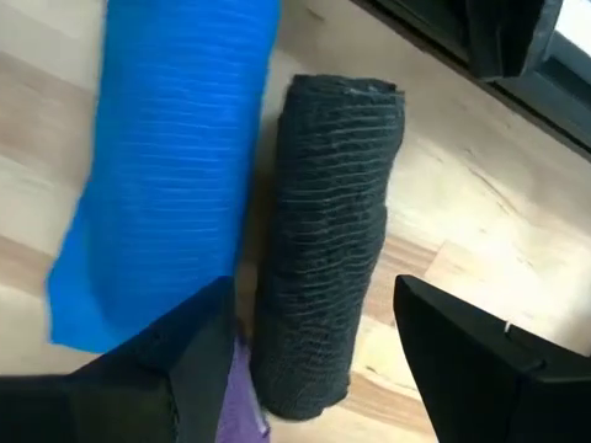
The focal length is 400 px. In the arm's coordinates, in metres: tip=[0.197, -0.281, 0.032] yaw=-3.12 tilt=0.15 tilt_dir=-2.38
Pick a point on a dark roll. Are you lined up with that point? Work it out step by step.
Dark roll: at (325, 234)
Where the gripper would land: (322, 289)
Gap right in the image ≈ 0.000 m
Gap up in the image ≈ 0.016 m
Image right, in the arm's axes = (cos(yaw), sin(yaw)) = (cos(-3.12), sin(-3.12)) = (-1.000, -0.022)
Image up, in the arm's axes = (-sin(yaw), cos(yaw)) = (0.022, -1.000)
Move = gap right * image right + gap up * image up = 0.000 * (-1.000, -0.022) + 0.016 * (0.022, -1.000) = (0.000, -0.016) m
Target = tip + move = (0.197, -0.281) + (0.000, -0.016) = (0.197, -0.297) m
Length of the move = sqrt(0.000^2 + (-0.016)^2) = 0.016 m
Lined up (within 0.02 m)? 0.016 < 0.02, so yes
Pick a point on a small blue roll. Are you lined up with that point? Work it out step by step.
Small blue roll: at (180, 160)
Where the gripper would land: (322, 289)
Gap right in the image ≈ -0.037 m
Gap up in the image ≈ 0.036 m
Image right, in the arm's axes = (cos(yaw), sin(yaw)) = (cos(-3.12), sin(-3.12)) = (-1.000, -0.022)
Image up, in the arm's axes = (-sin(yaw), cos(yaw)) = (0.022, -1.000)
Move = gap right * image right + gap up * image up = -0.037 * (-1.000, -0.022) + 0.036 * (0.022, -1.000) = (0.038, -0.035) m
Target = tip + move = (0.197, -0.281) + (0.038, -0.035) = (0.235, -0.316) m
Length of the move = sqrt(0.038^2 + (-0.035)^2) = 0.052 m
Lined up (within 0.02 m)? 0.052 >= 0.02, so no
